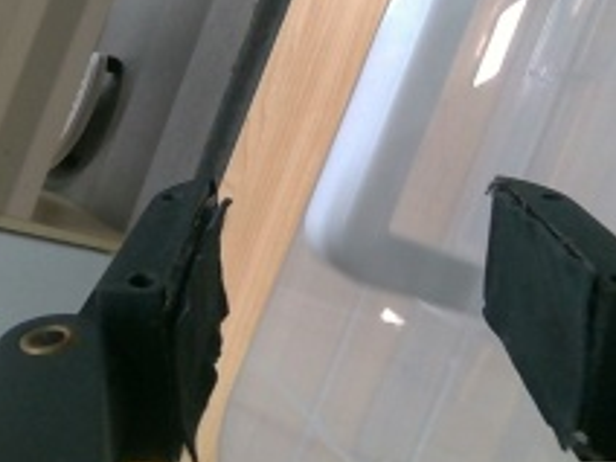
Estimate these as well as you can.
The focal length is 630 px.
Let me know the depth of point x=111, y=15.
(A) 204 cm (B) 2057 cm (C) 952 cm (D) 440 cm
A
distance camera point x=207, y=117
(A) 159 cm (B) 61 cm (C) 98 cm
A
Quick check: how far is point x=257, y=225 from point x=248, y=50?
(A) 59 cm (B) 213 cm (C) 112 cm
C
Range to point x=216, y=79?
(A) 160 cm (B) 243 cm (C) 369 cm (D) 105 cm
A
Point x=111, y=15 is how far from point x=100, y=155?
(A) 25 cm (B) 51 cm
B
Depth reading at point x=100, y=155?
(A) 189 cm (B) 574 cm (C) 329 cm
A
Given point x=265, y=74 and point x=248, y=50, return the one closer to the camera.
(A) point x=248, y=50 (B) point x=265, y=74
B
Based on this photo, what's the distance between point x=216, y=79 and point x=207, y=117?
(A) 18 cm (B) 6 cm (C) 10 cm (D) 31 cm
C
